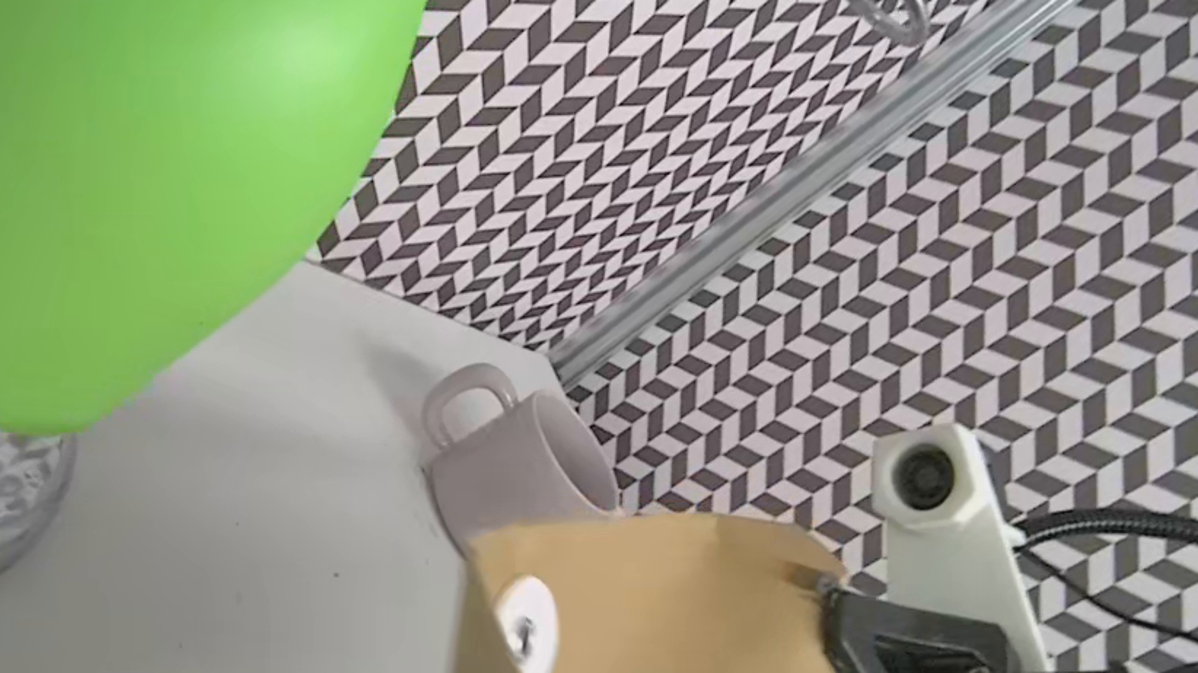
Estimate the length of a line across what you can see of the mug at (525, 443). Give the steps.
Physical size ≈ 11.8 cm
Opposite edges: (425, 464), (590, 430)
Size in the image = √((590 - 425)² + (464 - 430)²) = 168 px
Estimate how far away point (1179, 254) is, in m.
0.748
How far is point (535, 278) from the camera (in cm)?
87.0
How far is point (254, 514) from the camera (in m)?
0.494
